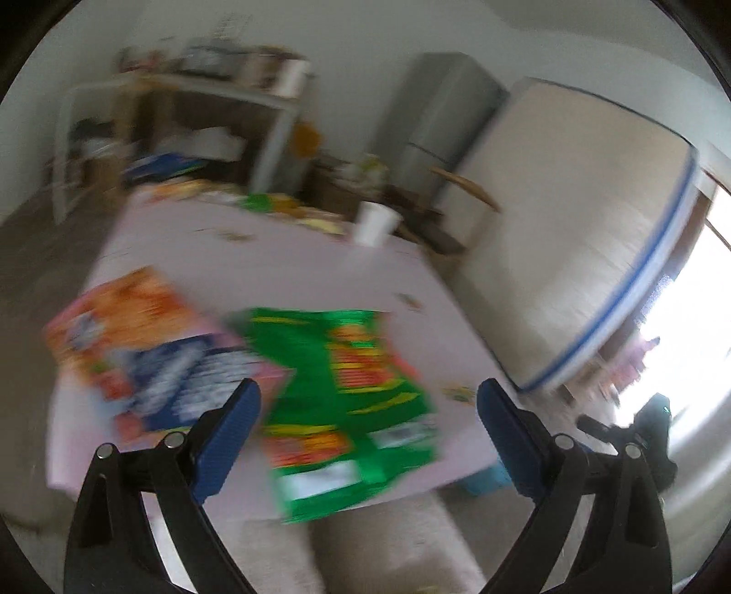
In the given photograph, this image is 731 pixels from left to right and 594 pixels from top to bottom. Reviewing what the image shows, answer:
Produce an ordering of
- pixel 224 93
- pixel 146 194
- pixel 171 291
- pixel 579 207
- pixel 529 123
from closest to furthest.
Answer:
1. pixel 171 291
2. pixel 146 194
3. pixel 224 93
4. pixel 579 207
5. pixel 529 123

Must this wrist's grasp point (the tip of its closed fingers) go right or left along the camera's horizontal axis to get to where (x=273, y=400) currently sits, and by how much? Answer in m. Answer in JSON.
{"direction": "left", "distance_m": 0.081}

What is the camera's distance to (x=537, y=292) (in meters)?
1.305

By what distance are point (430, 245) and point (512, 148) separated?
1.122 meters

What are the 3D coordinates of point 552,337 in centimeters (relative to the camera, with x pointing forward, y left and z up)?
(120.7, -95.9, -15.6)

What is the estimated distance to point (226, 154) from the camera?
1349 millimetres

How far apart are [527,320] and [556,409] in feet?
2.141

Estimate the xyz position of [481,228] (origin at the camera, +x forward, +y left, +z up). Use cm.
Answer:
(132.2, -60.0, 40.6)

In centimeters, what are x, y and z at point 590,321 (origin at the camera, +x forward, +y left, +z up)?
(104.5, -110.2, -6.9)

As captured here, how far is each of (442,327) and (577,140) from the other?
5.341 ft

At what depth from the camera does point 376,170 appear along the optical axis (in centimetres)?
196.5

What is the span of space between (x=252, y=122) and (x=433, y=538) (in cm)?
218.7

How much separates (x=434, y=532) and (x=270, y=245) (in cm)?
48.4

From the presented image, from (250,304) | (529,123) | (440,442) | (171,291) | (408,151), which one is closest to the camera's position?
(171,291)

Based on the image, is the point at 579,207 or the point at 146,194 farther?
the point at 579,207

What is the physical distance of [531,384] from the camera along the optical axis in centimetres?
127.3

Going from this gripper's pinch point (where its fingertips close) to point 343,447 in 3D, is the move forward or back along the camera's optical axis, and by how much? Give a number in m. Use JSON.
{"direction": "forward", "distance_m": 0.076}

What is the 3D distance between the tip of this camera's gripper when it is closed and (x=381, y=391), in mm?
159

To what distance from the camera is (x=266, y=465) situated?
191 mm

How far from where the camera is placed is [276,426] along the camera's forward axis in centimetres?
21.3

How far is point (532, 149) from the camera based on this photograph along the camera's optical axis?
4.425ft

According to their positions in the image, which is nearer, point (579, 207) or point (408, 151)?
point (579, 207)

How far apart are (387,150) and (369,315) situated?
6.905 ft

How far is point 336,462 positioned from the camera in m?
0.193

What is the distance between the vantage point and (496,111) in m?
1.649

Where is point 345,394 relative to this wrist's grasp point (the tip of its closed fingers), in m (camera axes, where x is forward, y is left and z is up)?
(0.134, 0.019, -0.050)

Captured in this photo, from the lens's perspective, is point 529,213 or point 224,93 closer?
point 224,93
